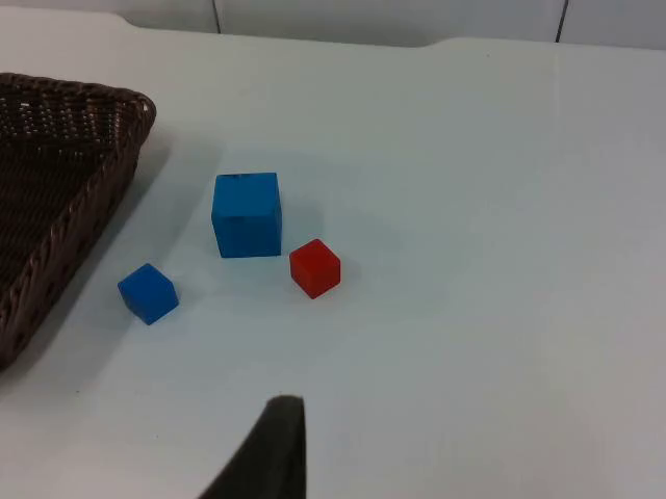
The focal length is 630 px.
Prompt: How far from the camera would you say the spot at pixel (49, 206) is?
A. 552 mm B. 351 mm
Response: A

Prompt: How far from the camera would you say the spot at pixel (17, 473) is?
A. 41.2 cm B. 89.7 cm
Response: A

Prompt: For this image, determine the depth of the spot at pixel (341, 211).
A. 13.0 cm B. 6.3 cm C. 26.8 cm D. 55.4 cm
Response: D

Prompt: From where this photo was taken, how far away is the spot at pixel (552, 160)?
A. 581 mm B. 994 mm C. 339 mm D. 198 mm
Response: A

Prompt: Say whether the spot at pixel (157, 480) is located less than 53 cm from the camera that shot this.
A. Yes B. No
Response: A

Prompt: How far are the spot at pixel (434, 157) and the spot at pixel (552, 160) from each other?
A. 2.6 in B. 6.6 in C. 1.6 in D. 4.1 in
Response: D

